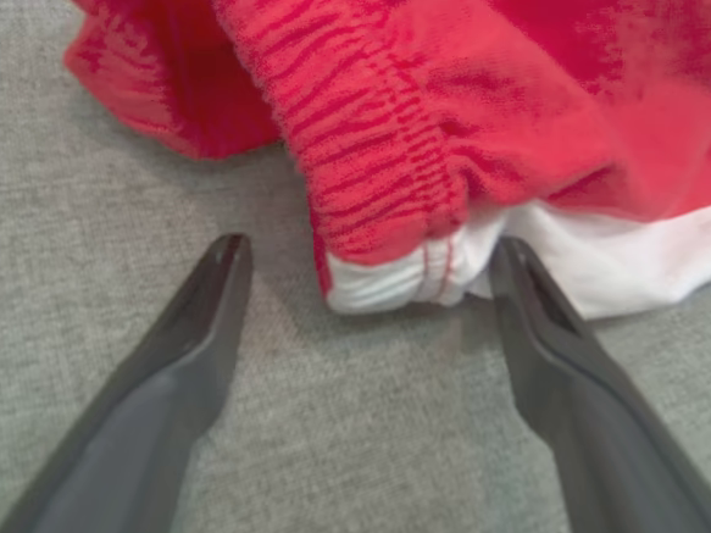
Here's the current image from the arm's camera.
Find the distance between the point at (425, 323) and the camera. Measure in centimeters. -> 10.8 centimeters
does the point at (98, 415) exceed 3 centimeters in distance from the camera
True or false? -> true
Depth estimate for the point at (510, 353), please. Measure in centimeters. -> 9.1 centimeters
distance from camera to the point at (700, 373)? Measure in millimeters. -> 124 millimeters
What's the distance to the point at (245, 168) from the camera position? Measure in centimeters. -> 11.2 centimeters
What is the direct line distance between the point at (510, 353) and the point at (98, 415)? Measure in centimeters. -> 5.7 centimeters
